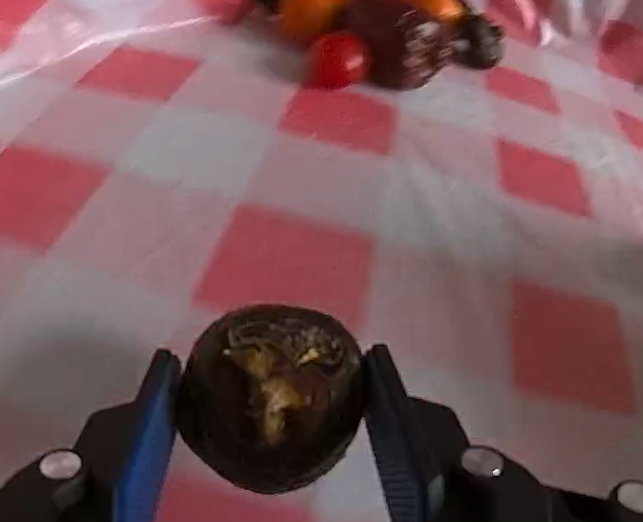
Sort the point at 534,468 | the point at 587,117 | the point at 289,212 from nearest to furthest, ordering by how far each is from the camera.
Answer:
the point at 534,468 → the point at 289,212 → the point at 587,117

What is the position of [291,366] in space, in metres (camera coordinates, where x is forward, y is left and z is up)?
(0.102, 0.006, -0.020)

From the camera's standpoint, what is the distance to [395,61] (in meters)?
0.278

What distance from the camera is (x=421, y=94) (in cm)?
30.3

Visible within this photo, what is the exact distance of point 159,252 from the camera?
0.186 m

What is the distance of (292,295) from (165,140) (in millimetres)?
101

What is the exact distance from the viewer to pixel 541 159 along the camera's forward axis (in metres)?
0.280

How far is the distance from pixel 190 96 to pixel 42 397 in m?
0.174

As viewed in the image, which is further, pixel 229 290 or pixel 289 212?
pixel 289 212

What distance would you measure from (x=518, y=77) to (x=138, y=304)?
1.031 ft

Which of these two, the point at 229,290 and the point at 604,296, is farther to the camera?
the point at 604,296

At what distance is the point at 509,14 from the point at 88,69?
1.088 ft

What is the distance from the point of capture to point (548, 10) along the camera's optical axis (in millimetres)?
385

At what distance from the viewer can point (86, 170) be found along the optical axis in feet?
0.681

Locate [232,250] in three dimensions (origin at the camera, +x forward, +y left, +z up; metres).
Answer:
(0.193, 0.032, 0.004)

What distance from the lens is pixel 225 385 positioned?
102 millimetres

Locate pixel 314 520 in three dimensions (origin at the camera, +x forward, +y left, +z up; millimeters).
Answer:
(133, 1, -70)

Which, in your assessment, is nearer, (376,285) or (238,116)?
(376,285)

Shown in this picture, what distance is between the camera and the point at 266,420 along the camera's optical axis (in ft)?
0.317

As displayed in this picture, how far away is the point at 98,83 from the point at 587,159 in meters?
0.287

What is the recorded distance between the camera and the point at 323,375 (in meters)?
0.104

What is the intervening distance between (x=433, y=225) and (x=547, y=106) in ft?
0.580

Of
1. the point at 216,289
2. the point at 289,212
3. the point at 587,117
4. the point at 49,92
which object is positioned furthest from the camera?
the point at 587,117
